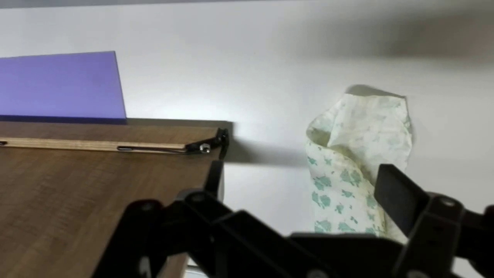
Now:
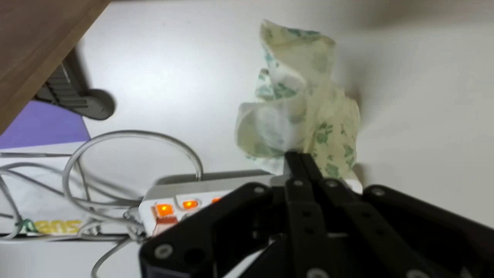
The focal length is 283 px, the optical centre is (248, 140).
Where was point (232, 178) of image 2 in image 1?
out of view
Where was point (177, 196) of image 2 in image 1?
out of view
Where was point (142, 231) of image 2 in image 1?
out of view
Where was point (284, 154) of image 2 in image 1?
moved
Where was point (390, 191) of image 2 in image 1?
on the gripper
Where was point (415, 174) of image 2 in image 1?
out of view
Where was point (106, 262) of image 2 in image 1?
out of view
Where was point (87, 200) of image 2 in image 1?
out of view
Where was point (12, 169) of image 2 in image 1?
out of view
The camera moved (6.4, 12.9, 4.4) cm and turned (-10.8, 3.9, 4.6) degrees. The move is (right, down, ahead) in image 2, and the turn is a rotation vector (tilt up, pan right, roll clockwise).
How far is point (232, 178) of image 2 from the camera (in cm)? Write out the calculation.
In image 1: out of view, so can't triangulate
Estimated depth ≈ 43.1 cm
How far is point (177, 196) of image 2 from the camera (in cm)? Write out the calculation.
In image 1: out of view, so can't triangulate
Estimated depth ≈ 39.9 cm
